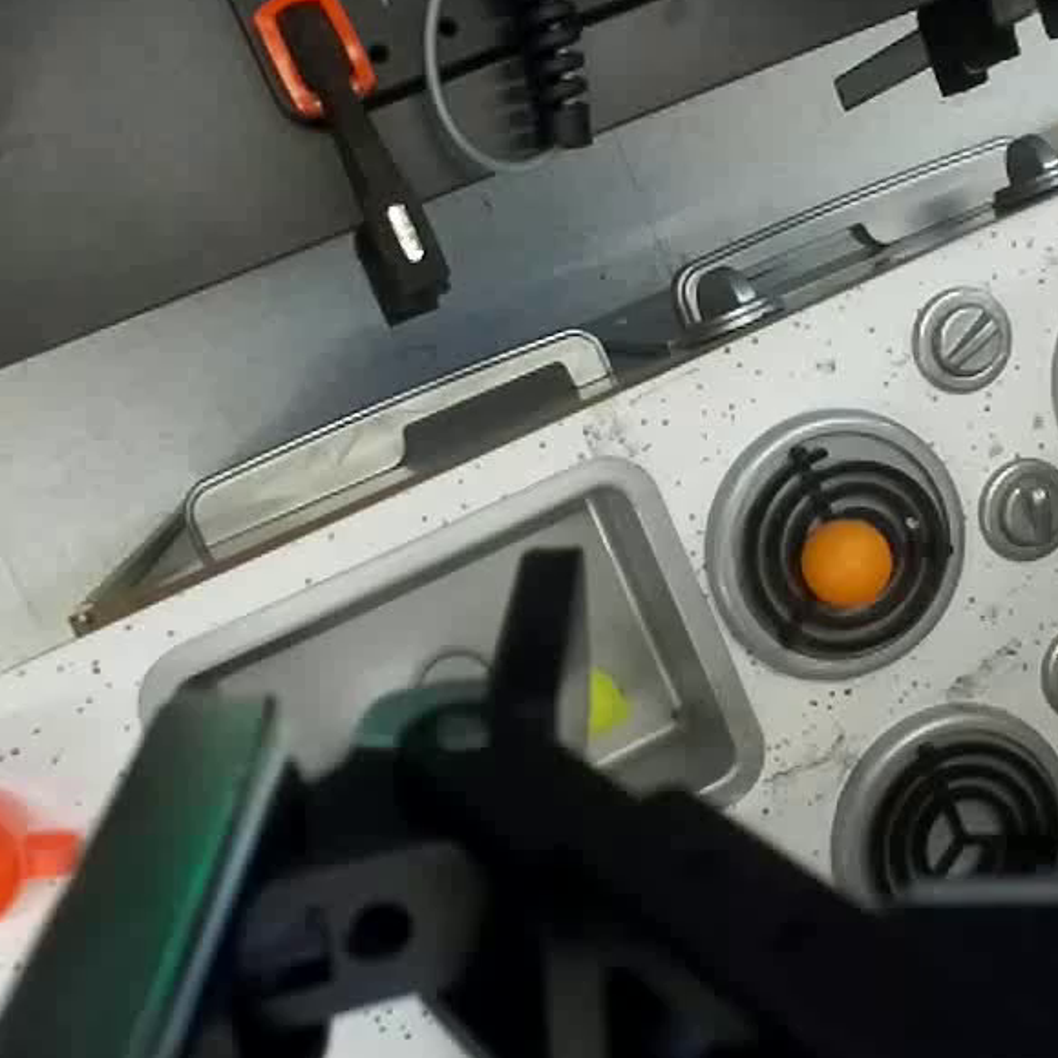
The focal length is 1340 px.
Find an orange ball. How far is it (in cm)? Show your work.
Position in the image: (846, 552)
Edge pixels: (801, 563), (894, 563)
Size in pixels = 894 - 801 = 93 px
Real size ≈ 4.3 cm
Depth = focal length × real size / size in pixels = 1340 × 4.3 / 93 = 62.0 cm
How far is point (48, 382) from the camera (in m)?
1.060
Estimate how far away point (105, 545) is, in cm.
108.1
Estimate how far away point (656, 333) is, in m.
0.764
